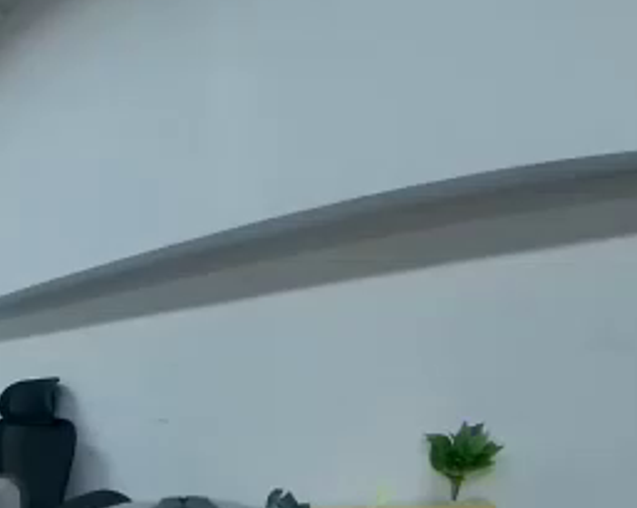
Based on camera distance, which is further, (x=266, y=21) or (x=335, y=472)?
(x=266, y=21)

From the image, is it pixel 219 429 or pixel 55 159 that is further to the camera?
pixel 55 159

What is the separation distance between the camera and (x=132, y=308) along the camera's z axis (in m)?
1.14

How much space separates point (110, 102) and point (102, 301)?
0.72 meters

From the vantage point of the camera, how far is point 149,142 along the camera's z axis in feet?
3.54

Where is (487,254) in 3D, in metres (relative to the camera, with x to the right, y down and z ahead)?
(0.440, -0.007, 1.019)

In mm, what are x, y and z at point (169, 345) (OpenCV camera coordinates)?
(-460, 289, 1096)

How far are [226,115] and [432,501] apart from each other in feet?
3.90

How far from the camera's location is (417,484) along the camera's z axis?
2.988 feet

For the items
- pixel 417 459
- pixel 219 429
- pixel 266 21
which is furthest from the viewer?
pixel 266 21

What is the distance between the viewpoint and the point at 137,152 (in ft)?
3.54

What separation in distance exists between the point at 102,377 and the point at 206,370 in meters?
0.42

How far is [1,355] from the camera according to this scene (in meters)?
1.21

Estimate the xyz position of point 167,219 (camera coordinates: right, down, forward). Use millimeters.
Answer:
(-416, -108, 1002)

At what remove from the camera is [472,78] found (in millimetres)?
958

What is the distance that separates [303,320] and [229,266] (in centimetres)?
28.1

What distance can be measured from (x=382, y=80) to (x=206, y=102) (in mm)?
494

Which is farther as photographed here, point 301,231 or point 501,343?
point 301,231

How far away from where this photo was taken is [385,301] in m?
1.03

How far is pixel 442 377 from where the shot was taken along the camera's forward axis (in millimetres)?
966

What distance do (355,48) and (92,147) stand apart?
888 millimetres

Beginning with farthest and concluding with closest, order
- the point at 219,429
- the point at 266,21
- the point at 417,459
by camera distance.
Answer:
the point at 266,21 > the point at 219,429 > the point at 417,459

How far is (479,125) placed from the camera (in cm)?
92.5
